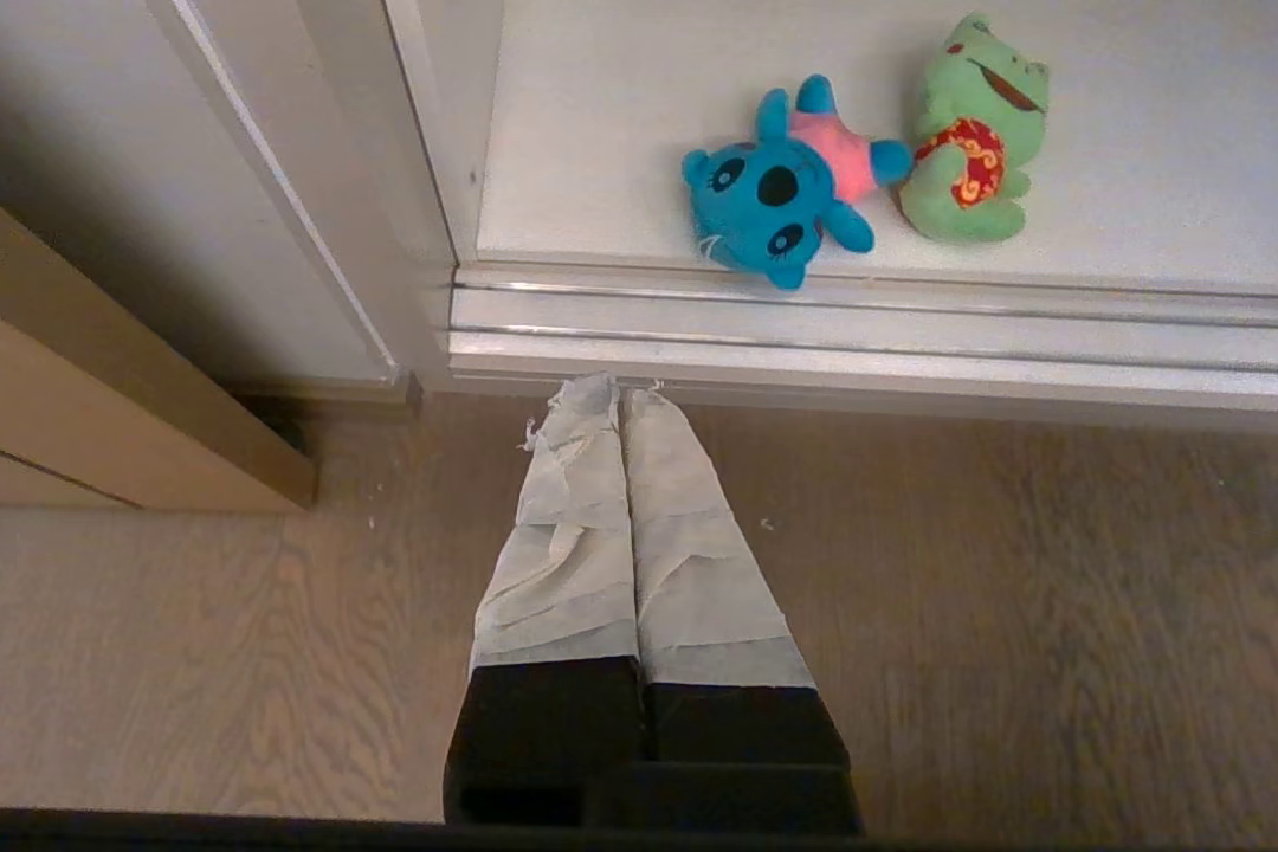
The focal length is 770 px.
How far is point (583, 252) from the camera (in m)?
0.713
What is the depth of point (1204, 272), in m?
0.683
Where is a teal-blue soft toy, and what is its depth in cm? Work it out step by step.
Pixel: (778, 185)
Endpoints: (708, 256), (863, 137)
Span in pixels = √((863 - 708)² + (256 - 137)²) = 195 px
Actual span ≈ 16.8 cm
Distance from the camera = focal length · actual span / span in pixels = 770 · 16.8 / 195 = 66.3 cm
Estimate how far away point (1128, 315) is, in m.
0.683
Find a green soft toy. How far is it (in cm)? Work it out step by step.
Pixel: (978, 134)
Endpoints: (919, 118), (1040, 144)
Span in pixels = √((1040 - 919)² + (144 - 118)²) = 124 px
Actual span ≈ 11.2 cm
Distance from the camera = focal length · actual span / span in pixels = 770 · 11.2 / 124 = 69.5 cm
